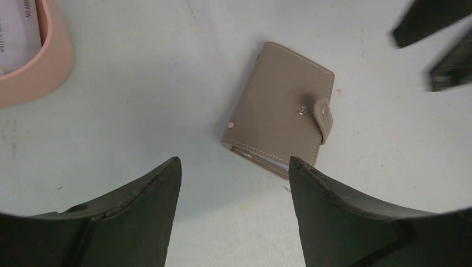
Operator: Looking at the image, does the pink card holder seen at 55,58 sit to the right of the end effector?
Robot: No.
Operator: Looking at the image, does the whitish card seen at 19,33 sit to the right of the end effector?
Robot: No.
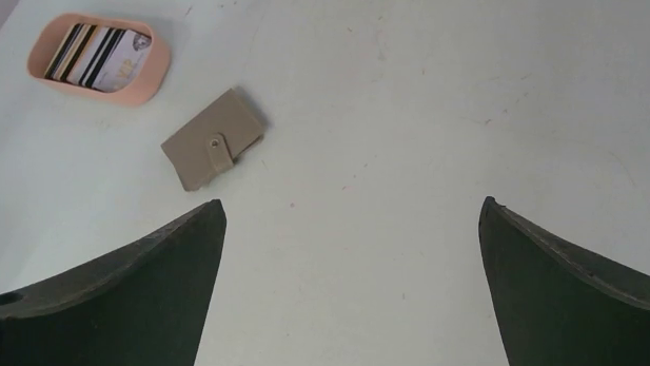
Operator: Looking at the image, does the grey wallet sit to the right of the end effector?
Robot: No.
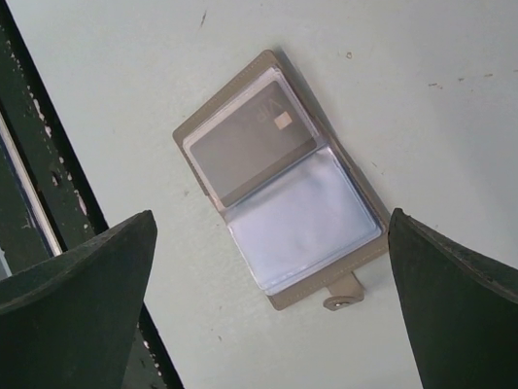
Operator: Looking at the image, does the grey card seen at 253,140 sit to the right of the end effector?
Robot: No.
